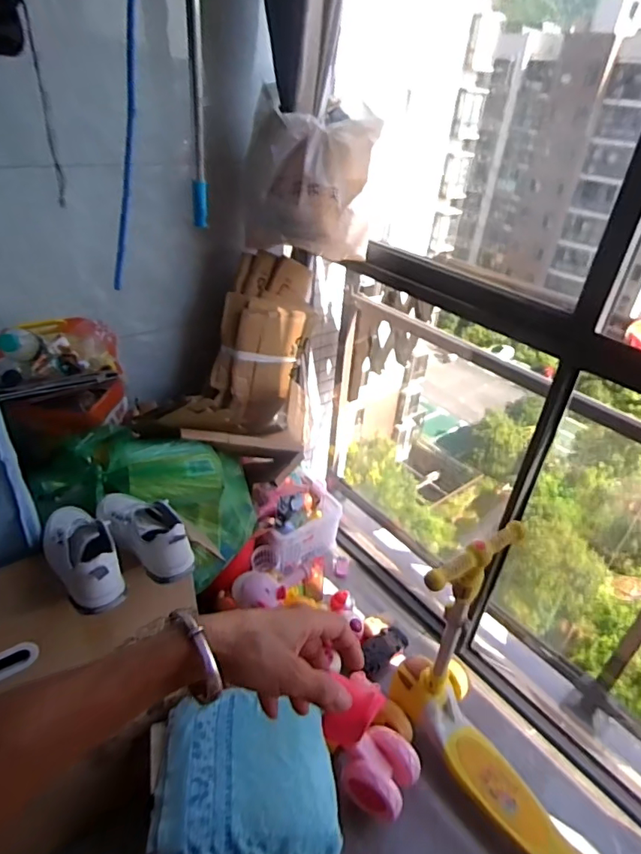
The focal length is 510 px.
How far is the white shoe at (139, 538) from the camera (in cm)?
93.5
